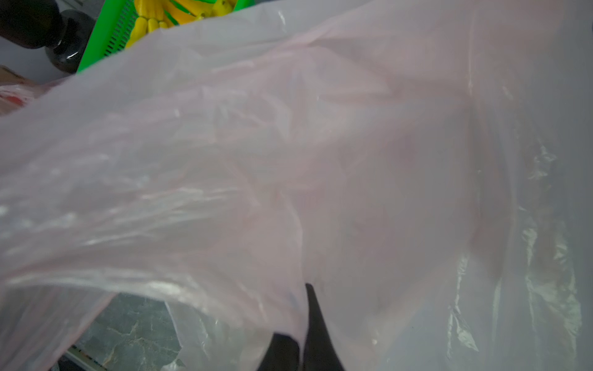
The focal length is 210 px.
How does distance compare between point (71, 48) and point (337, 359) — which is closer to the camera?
point (337, 359)

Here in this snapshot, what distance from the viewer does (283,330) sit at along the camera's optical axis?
0.08 m

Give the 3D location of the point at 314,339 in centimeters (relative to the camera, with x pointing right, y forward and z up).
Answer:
(0.5, 6.3, -4.5)

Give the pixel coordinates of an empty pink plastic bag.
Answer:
(321, 144)

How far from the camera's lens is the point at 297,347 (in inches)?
2.64

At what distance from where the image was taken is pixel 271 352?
63 mm

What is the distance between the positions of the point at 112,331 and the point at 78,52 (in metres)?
0.45

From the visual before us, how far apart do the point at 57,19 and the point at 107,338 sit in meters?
0.50

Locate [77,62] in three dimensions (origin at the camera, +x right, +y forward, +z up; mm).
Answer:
(-362, 340, 179)

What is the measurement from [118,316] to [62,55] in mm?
421

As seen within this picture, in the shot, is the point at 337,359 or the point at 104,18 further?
the point at 104,18

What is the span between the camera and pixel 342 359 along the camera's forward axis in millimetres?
201

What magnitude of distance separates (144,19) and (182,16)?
53 millimetres

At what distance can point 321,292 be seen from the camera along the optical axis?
0.730ft

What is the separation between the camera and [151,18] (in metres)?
0.31

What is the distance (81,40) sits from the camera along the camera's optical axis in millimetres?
333

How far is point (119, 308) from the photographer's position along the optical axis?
0.38m
